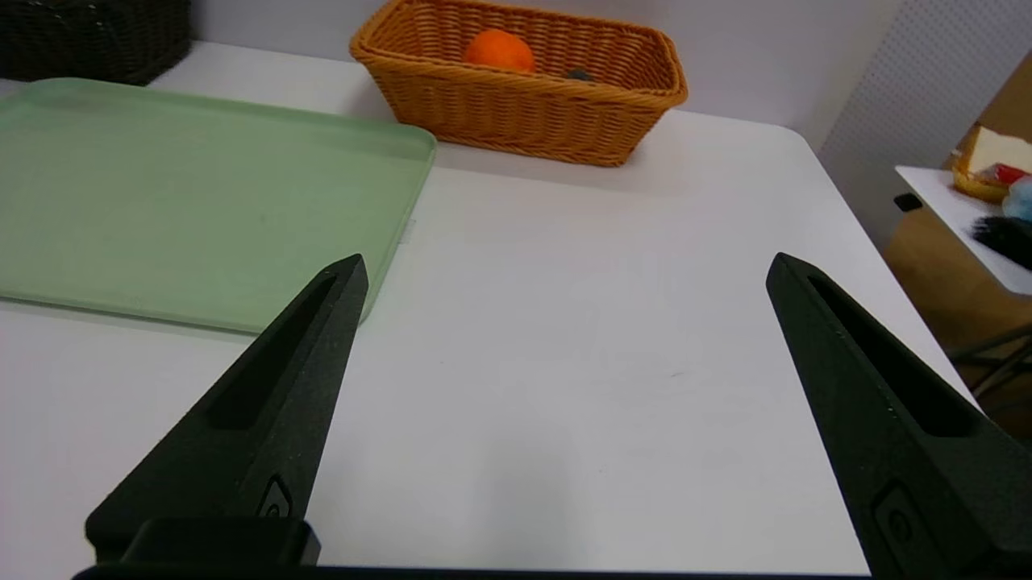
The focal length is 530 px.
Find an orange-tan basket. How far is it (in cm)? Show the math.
Position in the image: (550, 115)
Endpoints: (353, 55), (678, 104)
Apparent size = sqrt((678 - 353)^2 + (104 - 55)^2) = 329 px
Actual size ≈ 26.5 cm
Distance = focal length * actual size / apparent size = 530 * 26.5 / 329 = 42.7 cm
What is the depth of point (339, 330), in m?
0.109
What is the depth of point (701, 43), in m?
0.577
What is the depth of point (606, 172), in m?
0.504
